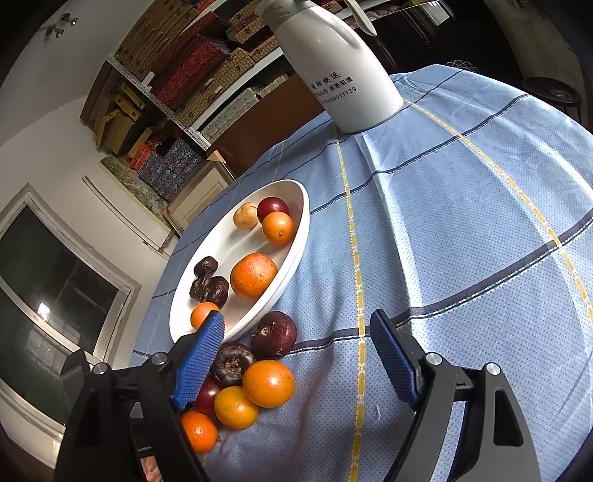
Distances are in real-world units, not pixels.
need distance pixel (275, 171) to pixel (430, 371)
482 millimeters
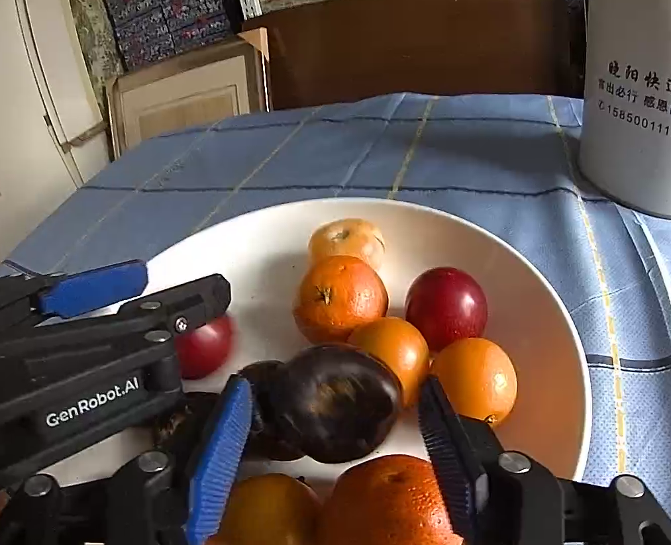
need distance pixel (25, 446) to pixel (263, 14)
1225 millimeters
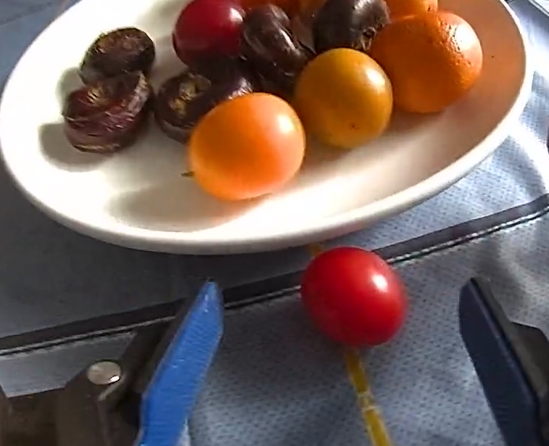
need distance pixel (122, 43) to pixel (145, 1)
77 millimeters
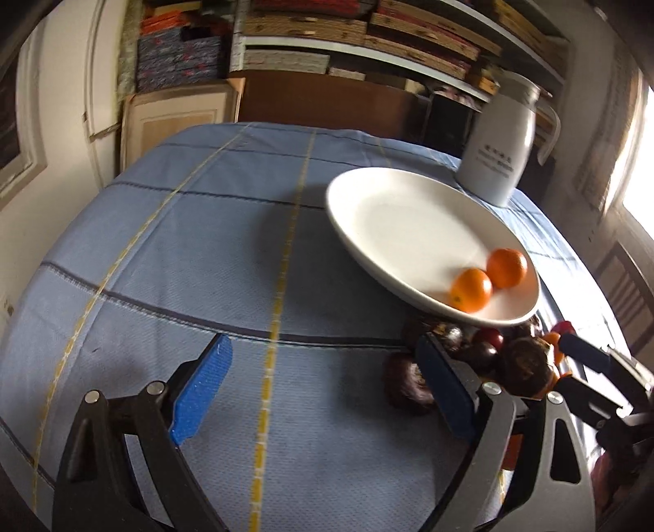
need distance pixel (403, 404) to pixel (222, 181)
311 millimeters
